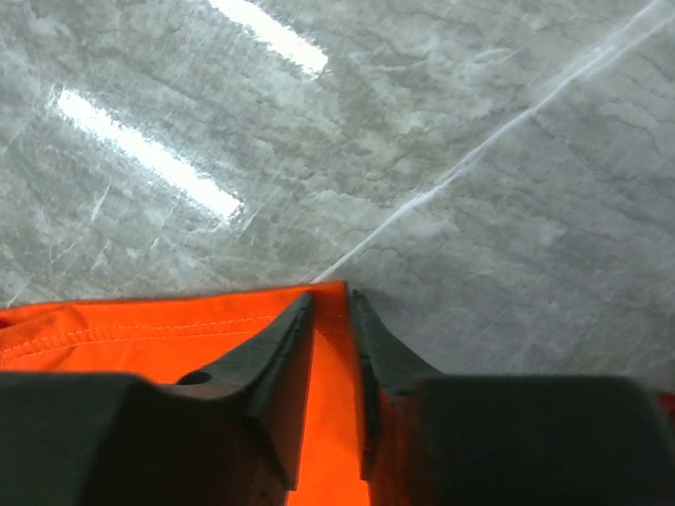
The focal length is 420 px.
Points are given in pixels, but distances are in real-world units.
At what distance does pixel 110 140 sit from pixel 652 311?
0.634 feet

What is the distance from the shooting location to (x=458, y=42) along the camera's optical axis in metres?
0.118

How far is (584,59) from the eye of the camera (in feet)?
0.378

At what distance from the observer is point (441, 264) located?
14.1 cm

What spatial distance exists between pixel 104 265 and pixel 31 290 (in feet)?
0.128

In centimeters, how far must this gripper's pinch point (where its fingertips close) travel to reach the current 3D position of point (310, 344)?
1.8

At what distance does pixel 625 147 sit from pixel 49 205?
198 millimetres

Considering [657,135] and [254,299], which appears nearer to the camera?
[657,135]

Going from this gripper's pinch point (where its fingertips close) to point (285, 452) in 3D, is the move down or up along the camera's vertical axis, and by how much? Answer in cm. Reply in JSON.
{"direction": "down", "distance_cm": 3.0}

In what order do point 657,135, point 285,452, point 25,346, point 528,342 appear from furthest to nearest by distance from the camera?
point 25,346 → point 528,342 → point 657,135 → point 285,452

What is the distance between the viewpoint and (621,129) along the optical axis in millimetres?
120

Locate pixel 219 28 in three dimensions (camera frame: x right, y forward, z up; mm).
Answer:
(-38, 126, 68)

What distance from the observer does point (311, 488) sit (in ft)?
0.590

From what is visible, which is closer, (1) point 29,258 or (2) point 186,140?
(2) point 186,140

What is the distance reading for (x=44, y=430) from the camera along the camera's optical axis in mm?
31

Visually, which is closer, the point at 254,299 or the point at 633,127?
the point at 633,127

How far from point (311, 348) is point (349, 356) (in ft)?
0.048

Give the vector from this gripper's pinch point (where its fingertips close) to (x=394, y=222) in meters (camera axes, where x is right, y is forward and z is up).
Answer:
(0.022, -0.011, 0.028)

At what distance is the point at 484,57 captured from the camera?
4.67 inches

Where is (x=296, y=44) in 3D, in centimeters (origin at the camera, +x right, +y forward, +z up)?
(-1.5, 12.4, 6.2)

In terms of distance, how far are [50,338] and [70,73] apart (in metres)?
0.105

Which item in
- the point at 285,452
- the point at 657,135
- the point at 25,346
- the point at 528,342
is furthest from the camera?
the point at 25,346

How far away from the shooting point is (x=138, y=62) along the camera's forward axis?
0.434ft

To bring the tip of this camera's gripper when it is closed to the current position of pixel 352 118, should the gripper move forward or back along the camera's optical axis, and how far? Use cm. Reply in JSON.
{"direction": "back", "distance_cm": 2.0}

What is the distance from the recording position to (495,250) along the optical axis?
0.137 meters

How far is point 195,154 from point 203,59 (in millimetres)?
30

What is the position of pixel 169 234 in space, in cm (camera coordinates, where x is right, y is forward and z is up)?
(-6.5, 15.2, 0.6)
